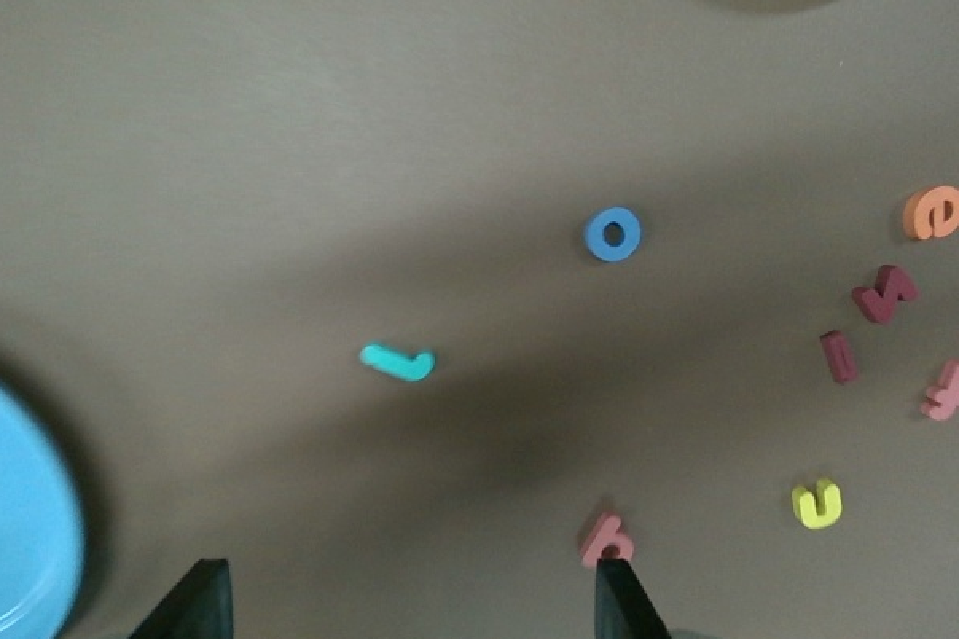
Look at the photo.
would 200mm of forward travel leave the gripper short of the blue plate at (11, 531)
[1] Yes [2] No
2

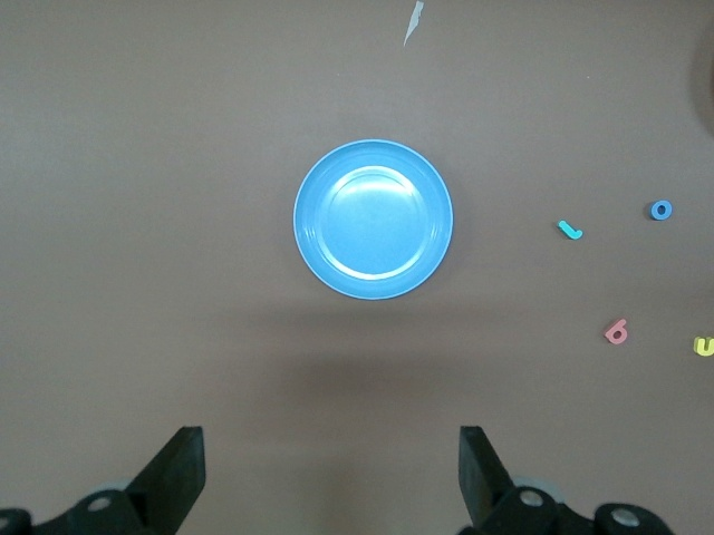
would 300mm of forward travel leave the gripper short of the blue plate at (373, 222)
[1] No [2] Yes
2

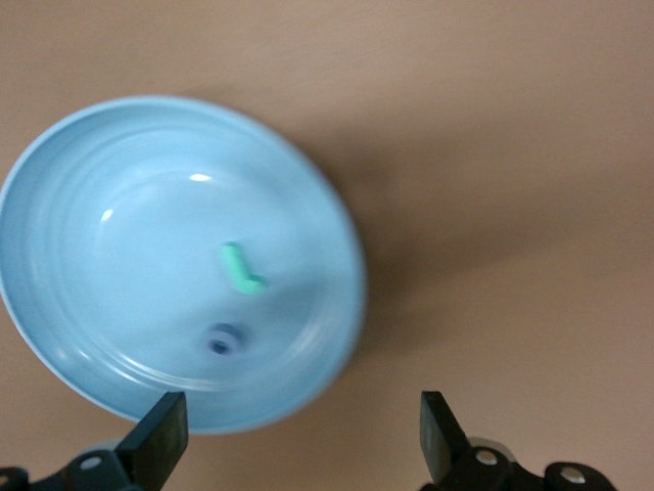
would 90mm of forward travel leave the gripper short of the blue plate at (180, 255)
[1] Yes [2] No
2

